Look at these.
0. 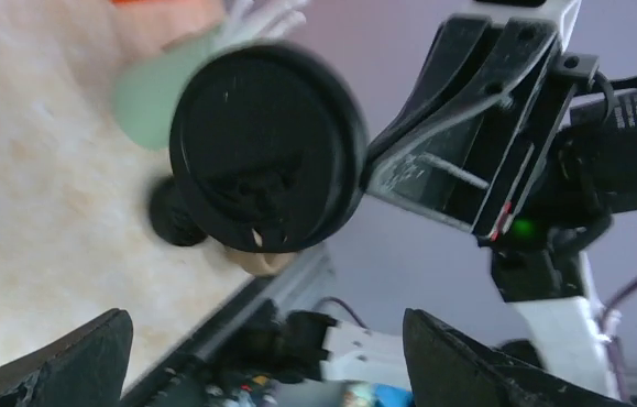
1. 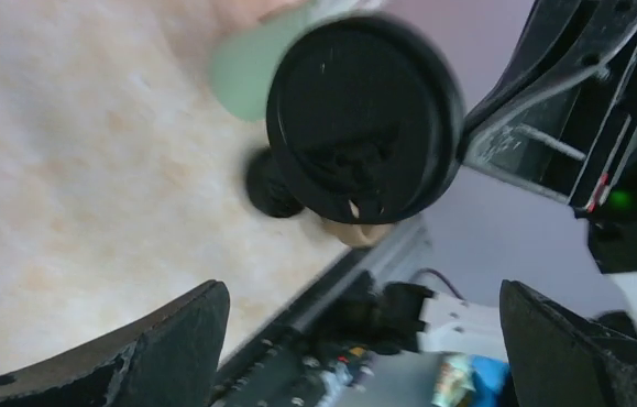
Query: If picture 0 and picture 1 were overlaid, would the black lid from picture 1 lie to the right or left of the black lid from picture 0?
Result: right
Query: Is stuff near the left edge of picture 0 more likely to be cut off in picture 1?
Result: no
